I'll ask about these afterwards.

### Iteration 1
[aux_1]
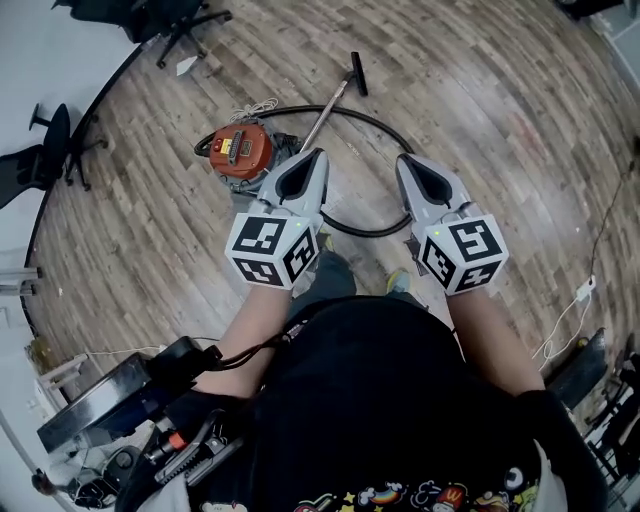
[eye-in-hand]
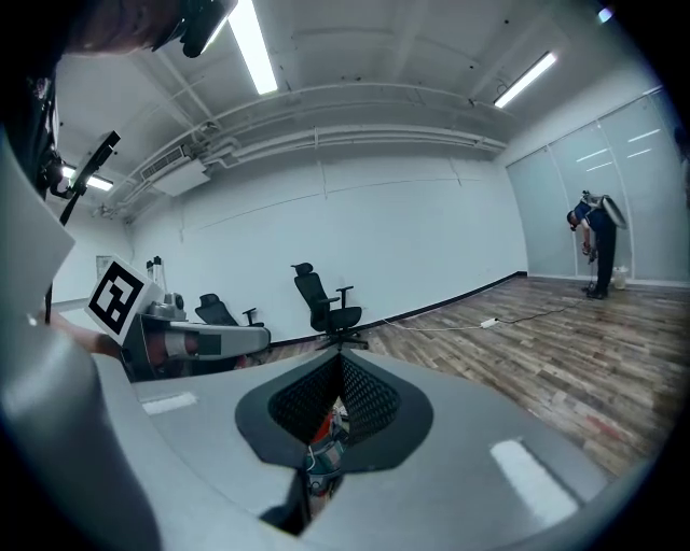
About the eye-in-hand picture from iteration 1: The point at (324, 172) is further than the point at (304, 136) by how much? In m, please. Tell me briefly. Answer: 0.55 meters more distance.

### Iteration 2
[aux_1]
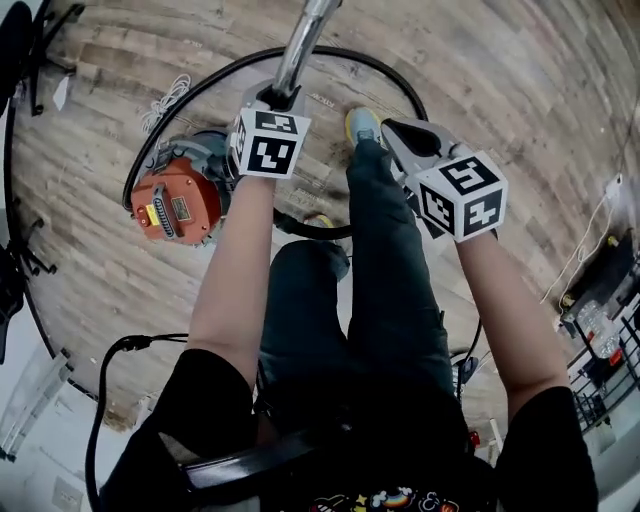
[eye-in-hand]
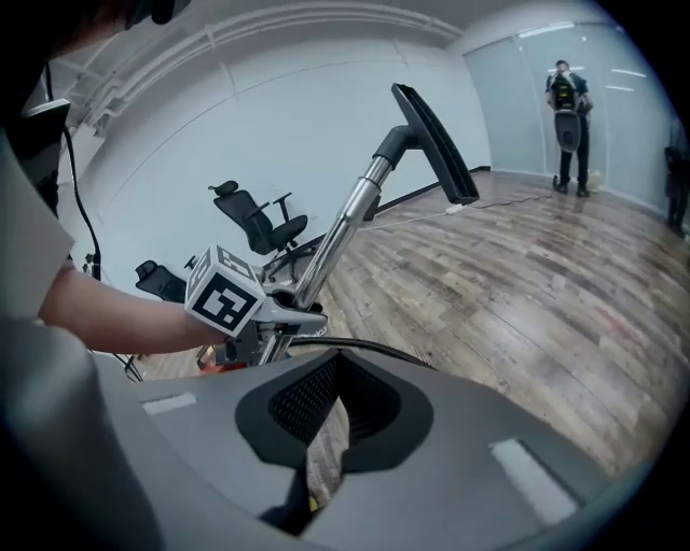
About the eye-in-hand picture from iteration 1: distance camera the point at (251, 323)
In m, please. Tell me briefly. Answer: Close to 2.23 meters.
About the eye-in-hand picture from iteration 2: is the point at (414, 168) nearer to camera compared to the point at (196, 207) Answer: no
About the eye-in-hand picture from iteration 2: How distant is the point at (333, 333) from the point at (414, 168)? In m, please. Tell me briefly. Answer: Roughly 2.54 meters in a straight line.
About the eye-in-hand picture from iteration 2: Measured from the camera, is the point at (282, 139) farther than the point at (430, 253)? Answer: yes
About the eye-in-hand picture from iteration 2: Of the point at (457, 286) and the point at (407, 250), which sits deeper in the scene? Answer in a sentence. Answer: My answer is the point at (407, 250).
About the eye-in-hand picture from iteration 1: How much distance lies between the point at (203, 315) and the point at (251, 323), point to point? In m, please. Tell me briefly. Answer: Close to 0.71 meters.
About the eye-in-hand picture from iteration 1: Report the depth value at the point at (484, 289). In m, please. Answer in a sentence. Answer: The depth is 2.51 meters.
